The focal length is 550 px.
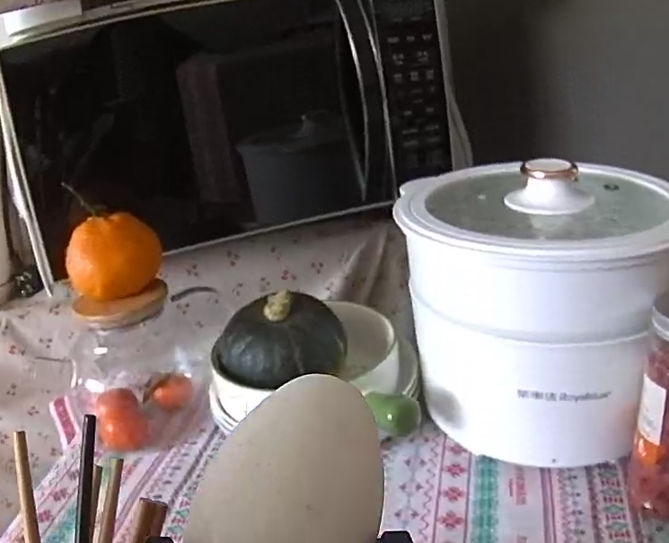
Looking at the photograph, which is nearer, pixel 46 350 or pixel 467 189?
pixel 467 189

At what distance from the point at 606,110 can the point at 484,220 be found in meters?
0.39

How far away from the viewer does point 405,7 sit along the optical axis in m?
0.68

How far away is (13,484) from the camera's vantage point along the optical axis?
27.78 inches

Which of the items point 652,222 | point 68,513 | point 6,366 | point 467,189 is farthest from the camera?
point 6,366

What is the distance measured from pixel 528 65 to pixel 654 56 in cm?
23.8

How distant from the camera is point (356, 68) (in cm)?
68.6

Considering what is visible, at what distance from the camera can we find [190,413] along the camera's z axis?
0.60 meters

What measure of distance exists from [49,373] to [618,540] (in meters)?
0.60

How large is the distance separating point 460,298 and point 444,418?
116mm

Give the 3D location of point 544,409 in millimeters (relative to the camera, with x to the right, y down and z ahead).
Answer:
(148, 92, 437)

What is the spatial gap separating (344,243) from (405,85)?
0.20 m

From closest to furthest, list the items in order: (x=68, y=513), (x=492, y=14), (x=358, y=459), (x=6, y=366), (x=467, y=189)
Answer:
(x=358, y=459)
(x=68, y=513)
(x=467, y=189)
(x=6, y=366)
(x=492, y=14)

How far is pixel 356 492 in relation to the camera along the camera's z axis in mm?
111

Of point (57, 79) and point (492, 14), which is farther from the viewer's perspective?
point (492, 14)

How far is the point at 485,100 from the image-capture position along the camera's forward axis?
99.0 centimetres

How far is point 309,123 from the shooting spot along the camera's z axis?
2.277ft

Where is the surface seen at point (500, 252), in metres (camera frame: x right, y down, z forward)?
(0.104, -0.014, 0.407)

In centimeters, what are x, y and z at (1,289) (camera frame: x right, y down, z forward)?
(-38.2, 1.1, 69.4)

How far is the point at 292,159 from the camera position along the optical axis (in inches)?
27.60

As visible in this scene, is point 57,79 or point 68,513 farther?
point 57,79

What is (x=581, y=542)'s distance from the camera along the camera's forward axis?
15.60 inches

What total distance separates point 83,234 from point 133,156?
132 mm
